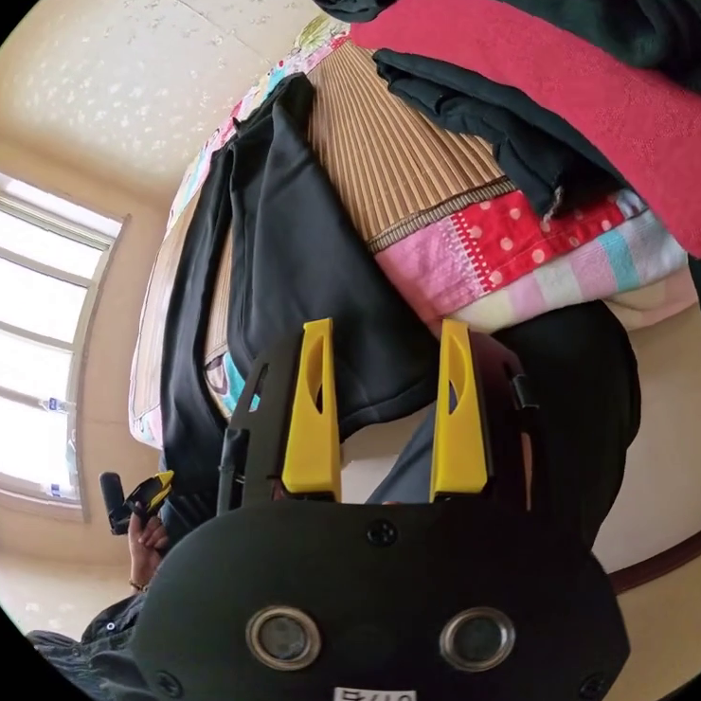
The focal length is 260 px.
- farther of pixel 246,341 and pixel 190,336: pixel 190,336
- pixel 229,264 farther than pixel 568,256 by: 9.9 inches
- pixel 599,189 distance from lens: 3.5 inches
